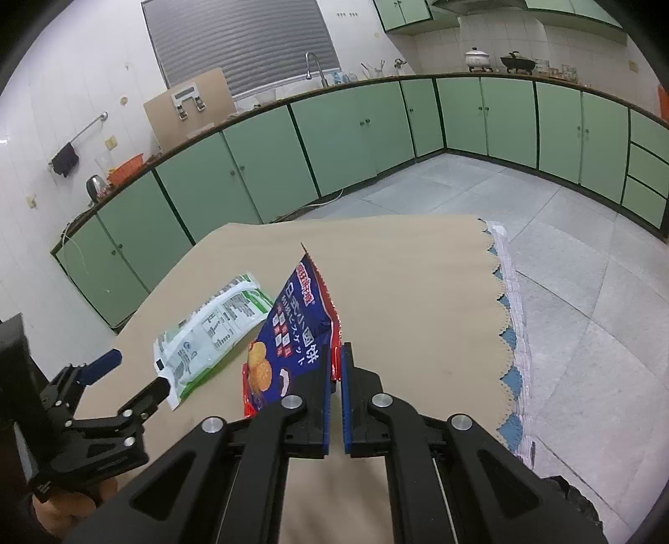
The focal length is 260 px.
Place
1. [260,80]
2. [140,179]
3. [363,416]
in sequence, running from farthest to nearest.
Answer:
[260,80] > [140,179] > [363,416]

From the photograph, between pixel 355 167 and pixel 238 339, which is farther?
pixel 355 167

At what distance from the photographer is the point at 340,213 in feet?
5.176

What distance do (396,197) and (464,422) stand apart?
5.411ft

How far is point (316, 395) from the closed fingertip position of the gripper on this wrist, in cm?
3.4

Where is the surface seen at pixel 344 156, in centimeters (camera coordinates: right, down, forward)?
(7.1, -89.0, 162.5)

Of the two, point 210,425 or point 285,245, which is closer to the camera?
point 210,425

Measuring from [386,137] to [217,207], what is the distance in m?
1.315

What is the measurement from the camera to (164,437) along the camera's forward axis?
0.180 m

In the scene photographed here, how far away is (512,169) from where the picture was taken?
5.029 ft

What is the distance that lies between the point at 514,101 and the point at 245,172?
196.6cm

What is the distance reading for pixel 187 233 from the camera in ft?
4.445

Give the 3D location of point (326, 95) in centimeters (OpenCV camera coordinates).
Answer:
(-5.0, -122.8, 133.0)

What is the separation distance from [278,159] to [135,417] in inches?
62.39

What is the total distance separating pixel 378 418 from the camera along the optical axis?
8.3 cm

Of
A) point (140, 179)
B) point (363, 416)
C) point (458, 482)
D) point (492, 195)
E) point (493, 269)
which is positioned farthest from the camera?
point (492, 195)

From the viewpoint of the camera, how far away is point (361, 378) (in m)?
0.108

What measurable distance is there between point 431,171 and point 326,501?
2.081 m

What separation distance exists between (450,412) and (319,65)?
244.0cm

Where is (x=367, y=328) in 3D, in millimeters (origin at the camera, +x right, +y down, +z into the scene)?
(29, 37, 220)

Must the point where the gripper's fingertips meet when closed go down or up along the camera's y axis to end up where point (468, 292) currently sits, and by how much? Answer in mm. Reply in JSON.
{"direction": "up", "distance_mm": 30}

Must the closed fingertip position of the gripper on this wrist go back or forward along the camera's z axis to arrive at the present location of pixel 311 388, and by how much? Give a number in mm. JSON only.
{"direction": "back", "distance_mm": 29}

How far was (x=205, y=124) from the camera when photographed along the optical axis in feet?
4.110

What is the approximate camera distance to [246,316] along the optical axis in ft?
0.804

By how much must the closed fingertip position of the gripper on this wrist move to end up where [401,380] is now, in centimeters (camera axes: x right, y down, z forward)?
(4.8, 3.3, 4.6)

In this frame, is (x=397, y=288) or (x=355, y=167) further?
(x=355, y=167)

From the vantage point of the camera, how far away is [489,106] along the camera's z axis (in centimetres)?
135.4
